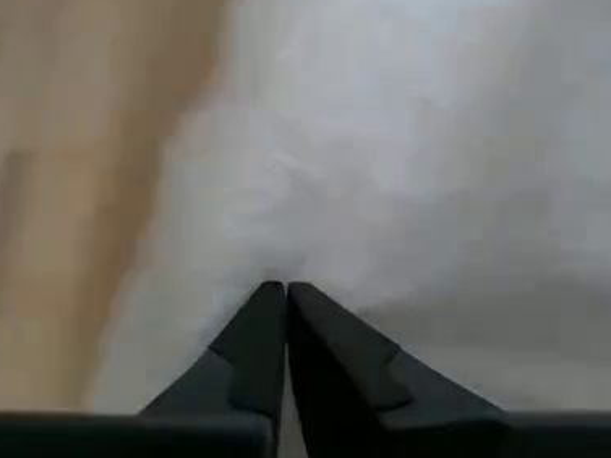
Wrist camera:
[INFO] more remote of the surface at column 20, row 75 and the surface at column 600, row 127: The surface at column 20, row 75
[INFO] more remote of the surface at column 47, row 20 and the surface at column 493, row 156: The surface at column 47, row 20
[INFO] the surface at column 425, row 38 depth: 0.161m
[INFO] camera range to the surface at column 584, row 224: 0.141m
[INFO] real distance the surface at column 574, row 227 to the surface at column 47, row 20: 0.206m
[INFO] the surface at column 574, row 227 z distance from camera: 0.141m
